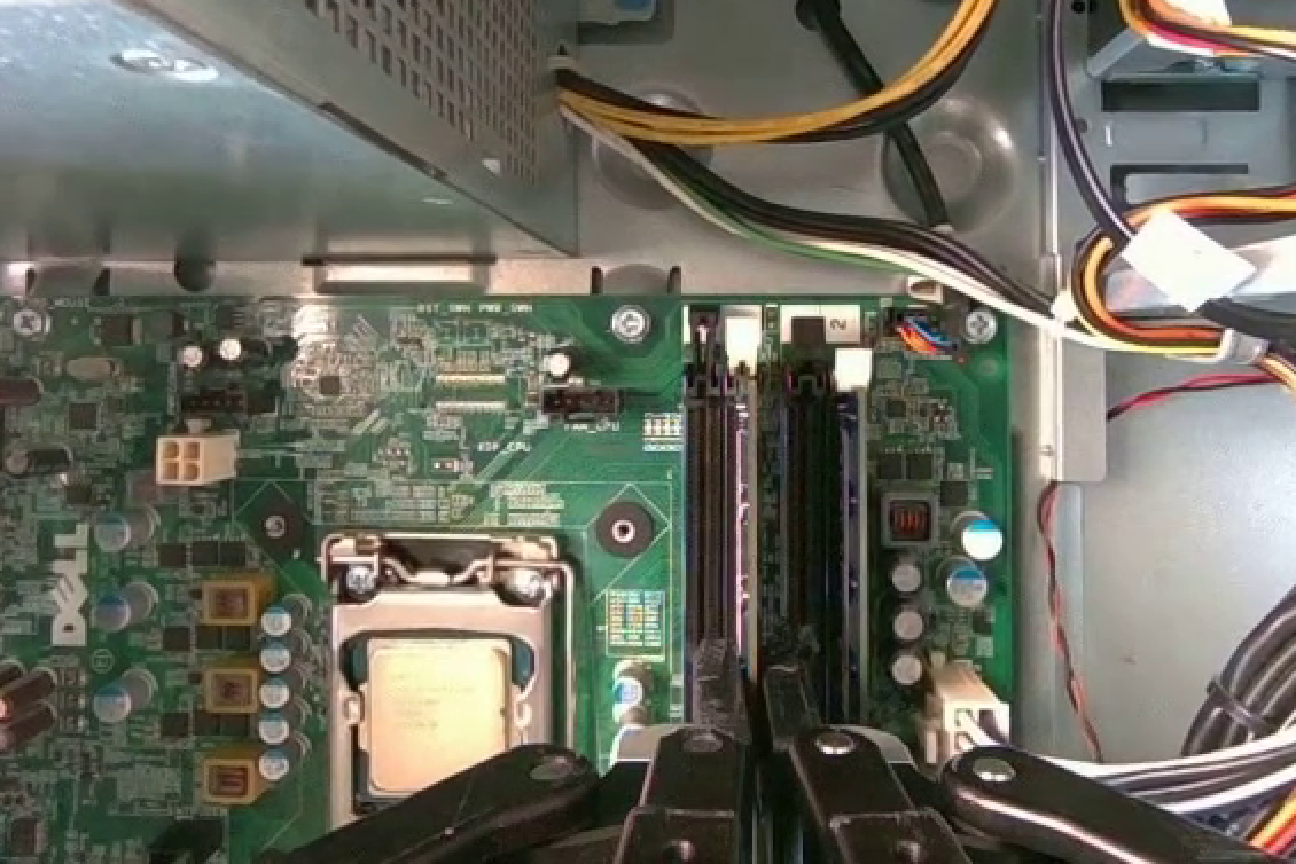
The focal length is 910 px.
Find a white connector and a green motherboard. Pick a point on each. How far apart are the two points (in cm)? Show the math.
White connector: at (964, 716), depth ≈ 16.4 cm
Green motherboard: at (308, 555), depth ≈ 19.3 cm
Difference across the image ≈ 13.3 cm
Depth difference = 19.3 − 16.4 = 2.9 cm
Straight-line distance = √(difference across the image² + depth difference²) = √(13.3² + 2.9²) = 13.6 cm
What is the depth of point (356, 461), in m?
0.193
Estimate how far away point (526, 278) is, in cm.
20.0
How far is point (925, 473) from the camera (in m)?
0.187
